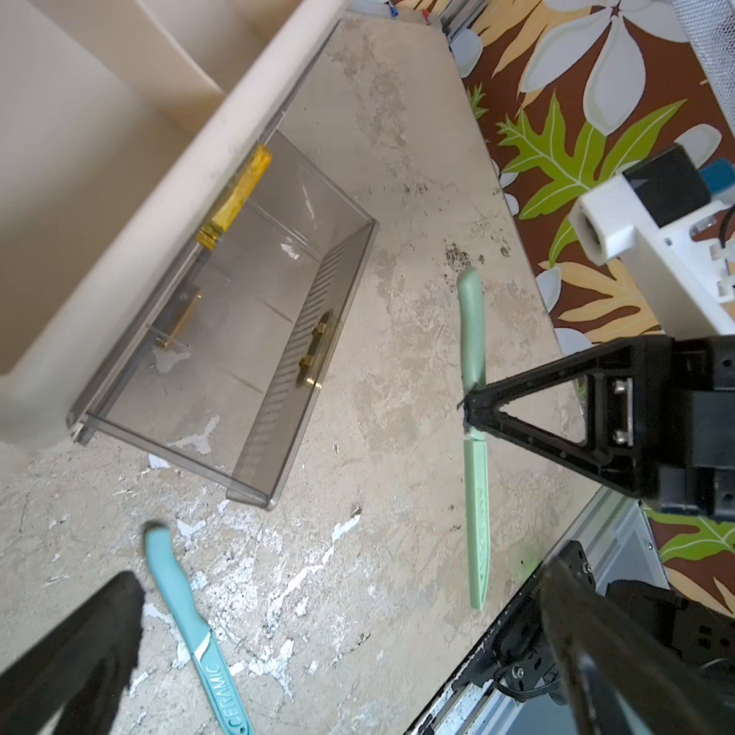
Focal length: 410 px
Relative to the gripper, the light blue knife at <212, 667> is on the left.
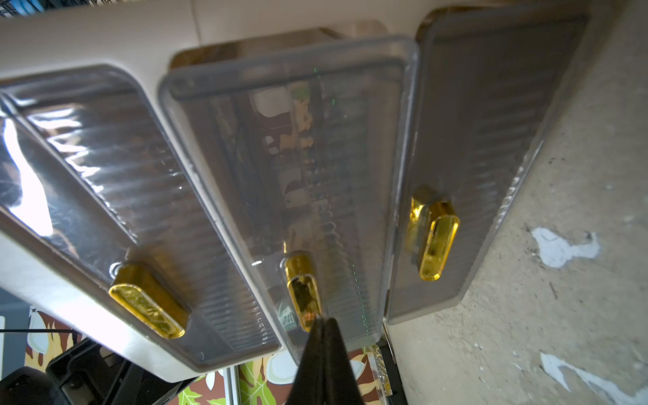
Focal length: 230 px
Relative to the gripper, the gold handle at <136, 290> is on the left.
